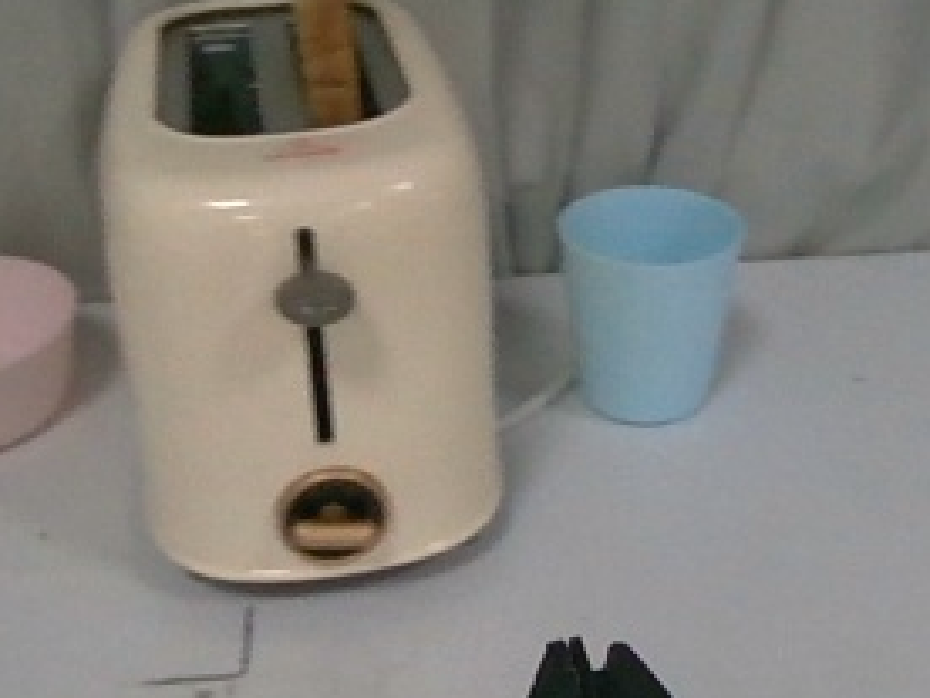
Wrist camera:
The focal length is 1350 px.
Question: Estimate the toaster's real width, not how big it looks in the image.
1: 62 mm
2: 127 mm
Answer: 2: 127 mm

